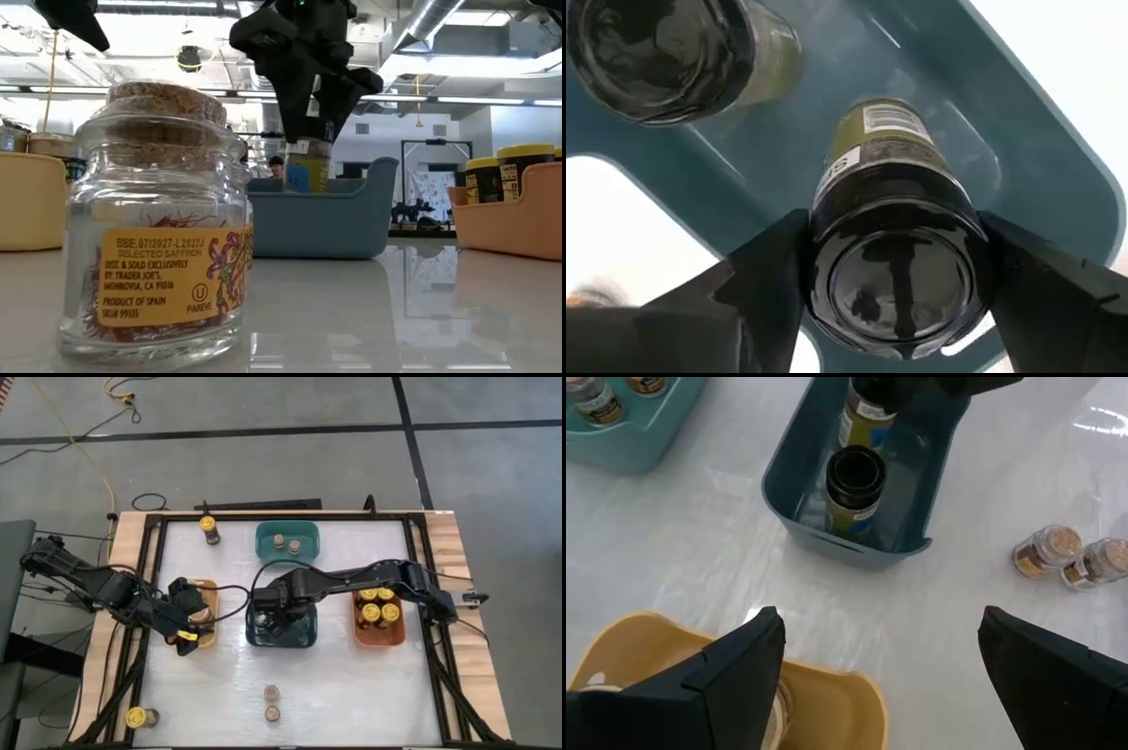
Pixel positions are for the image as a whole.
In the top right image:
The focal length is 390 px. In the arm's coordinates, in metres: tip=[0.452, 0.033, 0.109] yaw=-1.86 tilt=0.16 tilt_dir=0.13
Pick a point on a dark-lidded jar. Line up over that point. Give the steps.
Dark-lidded jar: at (898, 258)
Spot straight below the gripper: (894, 226)
Offset right in the picture: about 0.000 m
Offset up in the picture: about 0.002 m
Picture right, in the arm's axes = (cos(yaw), sin(yaw)) = (cos(-1.86), sin(-1.86)) = (-0.285, -0.958)
Picture up, in the arm's axes = (-sin(yaw), cos(yaw)) = (0.958, -0.285)
Move = offset right * picture right + offset up * picture up = 0.000 * (-0.285, -0.958) + 0.002 * (0.958, -0.285) = (0.002, -0.001) m
Target = tip + move = (0.452, 0.033) + (0.002, -0.001) = (0.454, 0.032) m
Length of the move = sqrt(0.002^2 + (-0.001)^2) = 0.002 m
Lined up before the move (within 0.02 m)? 0.002 < 0.02, so yes
